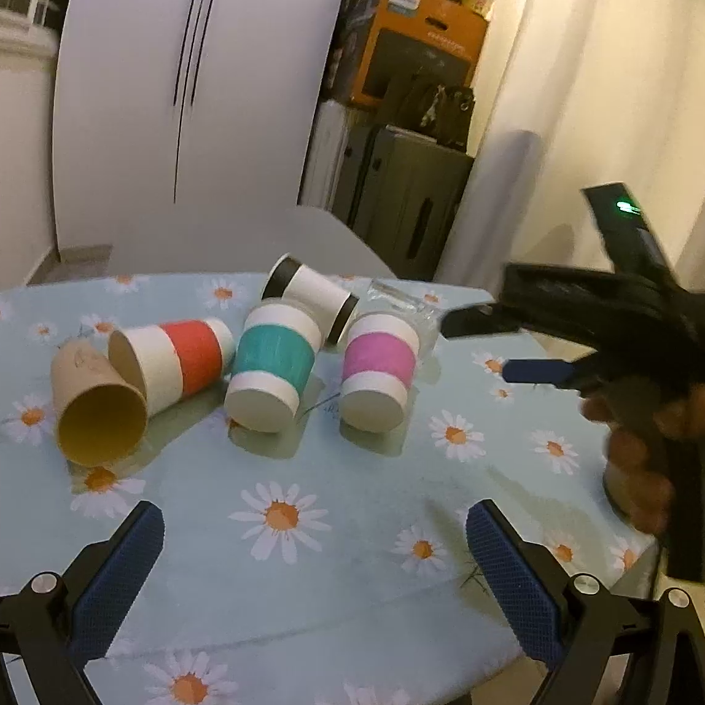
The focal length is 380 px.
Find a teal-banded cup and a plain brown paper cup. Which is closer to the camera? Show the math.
Teal-banded cup: at (279, 341), depth ~ 28.7 cm
Plain brown paper cup: at (99, 411), depth ~ 24.7 cm
Depths: 24.7 < 28.7
Closer to the camera: plain brown paper cup
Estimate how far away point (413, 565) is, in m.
0.24
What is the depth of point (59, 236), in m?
1.16
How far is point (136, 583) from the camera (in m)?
0.09
